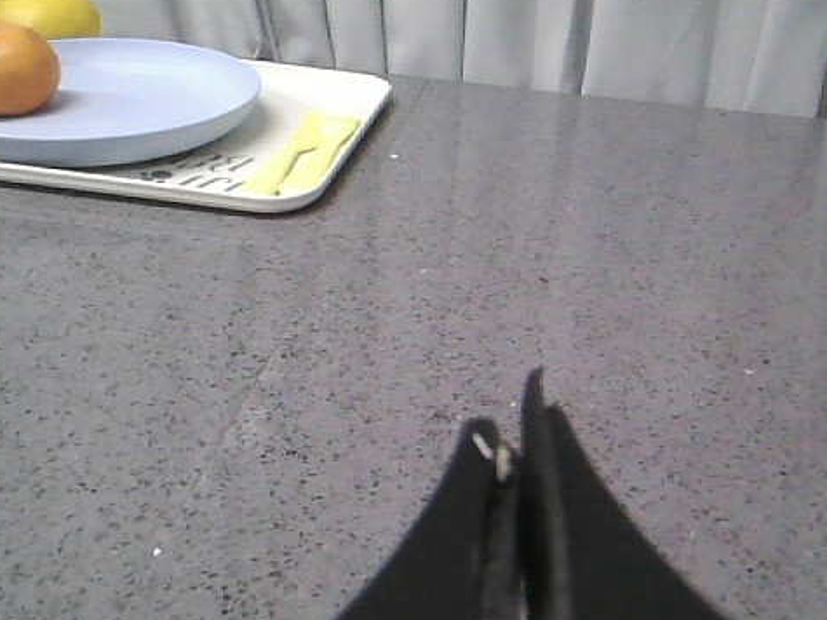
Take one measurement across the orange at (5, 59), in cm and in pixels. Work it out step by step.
Real size ≈ 6.1 cm
Edge pixels: (5, 25), (5, 115)
Size in the image = 115 - 25 = 90 px
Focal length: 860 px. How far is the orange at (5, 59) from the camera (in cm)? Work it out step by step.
Depth = focal length × real size / size in the image = 860 × 6.1 / 90 = 58.3 cm
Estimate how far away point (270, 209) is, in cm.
51.4
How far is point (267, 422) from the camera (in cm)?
35.4
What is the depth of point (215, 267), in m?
0.458
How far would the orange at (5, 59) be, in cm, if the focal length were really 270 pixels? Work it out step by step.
Depth = focal length × real size / size in the image = 270 × 6.1 / 90 = 18.3 cm
